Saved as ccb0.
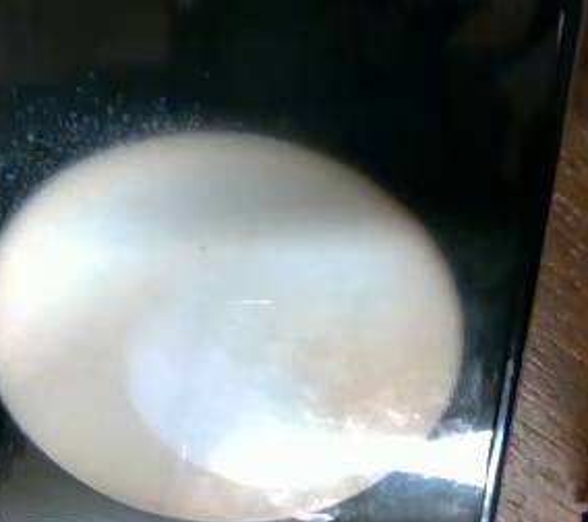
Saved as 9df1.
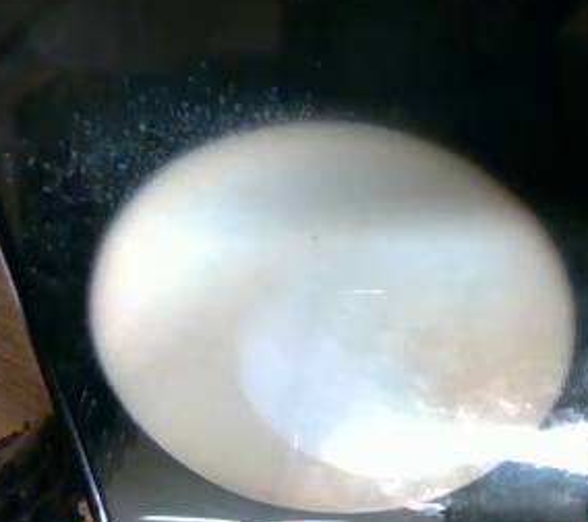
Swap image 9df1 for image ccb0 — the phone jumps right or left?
left
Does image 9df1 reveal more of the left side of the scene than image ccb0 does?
yes
